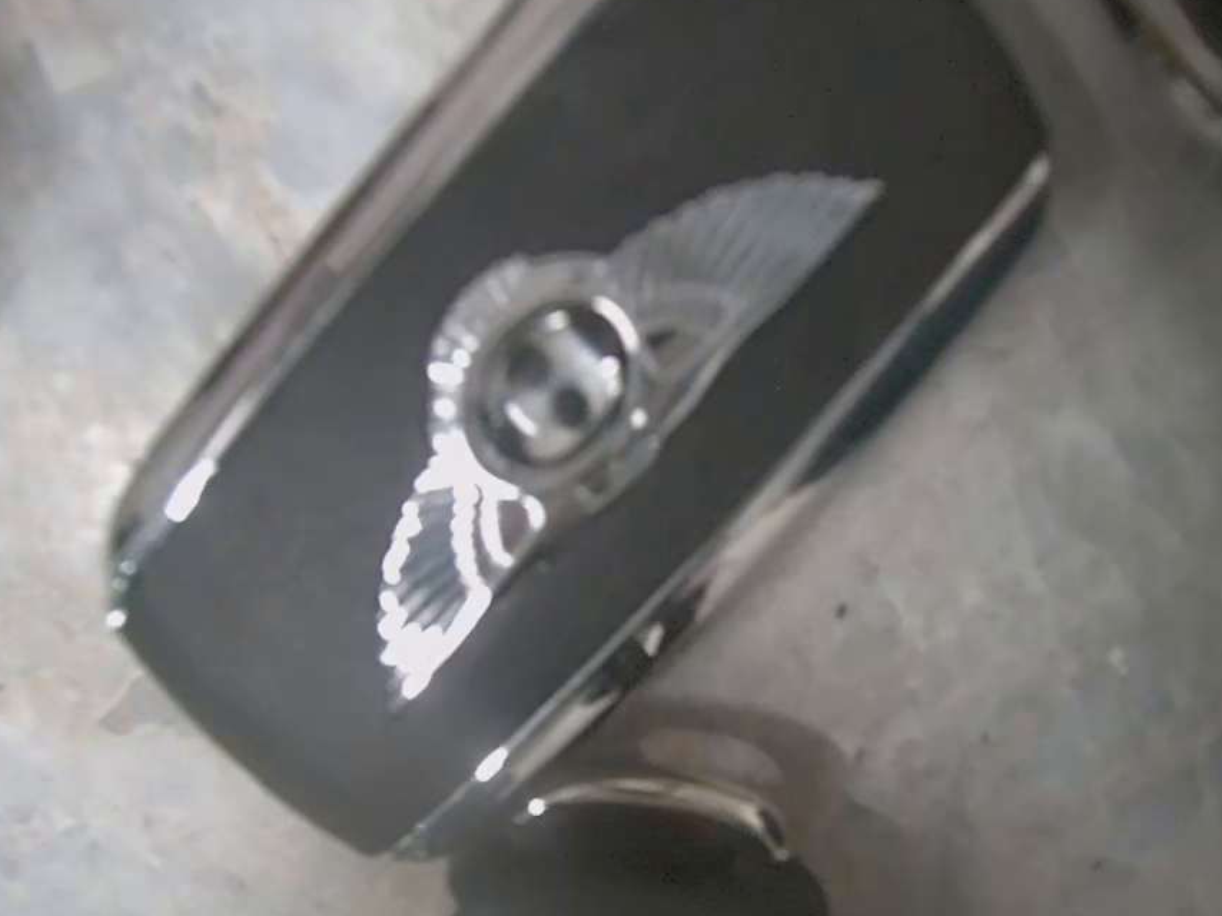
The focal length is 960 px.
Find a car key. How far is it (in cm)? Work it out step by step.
Pixel: (703, 203)
Edge pixels: (376, 163), (786, 517)
Apparent span = sqrt((786 - 376)^2 + (517 - 163)^2) = 542 px
Real span ≈ 3.4 cm
Distance from the camera = focal length * real span / apparent span = 960 * 3.4 / 542 = 6.0 cm
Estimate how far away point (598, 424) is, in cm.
6.3
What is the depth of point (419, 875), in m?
0.091
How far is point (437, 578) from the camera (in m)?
0.066
